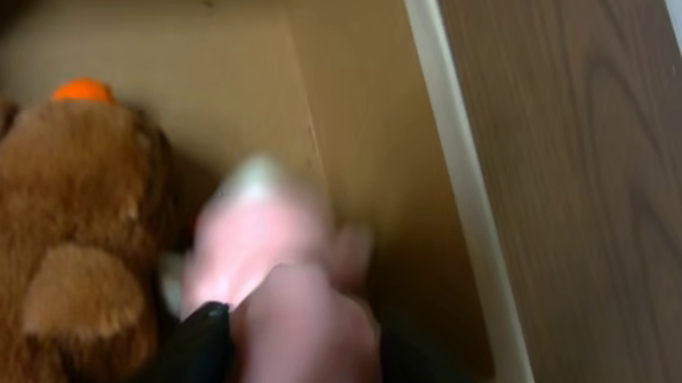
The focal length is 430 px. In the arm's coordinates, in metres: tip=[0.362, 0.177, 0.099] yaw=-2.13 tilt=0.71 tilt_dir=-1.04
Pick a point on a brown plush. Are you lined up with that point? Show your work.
Brown plush: pixel (25, 237)
Spot straight below the gripper: (299, 336)
Error right in the picture ≈ -0.060 m
Error up in the picture ≈ 0.021 m
Picture right, in the arm's axes = (cos(yaw), sin(yaw)) = (cos(-2.13), sin(-2.13)) = (-0.531, -0.848)
Picture up, in the arm's axes = (-sin(yaw), cos(yaw)) = (0.848, -0.531)
Move = error right · picture right + error up · picture up = -0.060 · (-0.531, -0.848) + 0.021 · (0.848, -0.531) = (0.050, 0.040) m
Target = tip + move = (0.362, 0.177) + (0.050, 0.040) = (0.412, 0.217) m
Length of the move = √(0.050² + 0.040²) = 0.064 m
Lined up (within 0.02 m)? 0.064 ≥ 0.02, so no
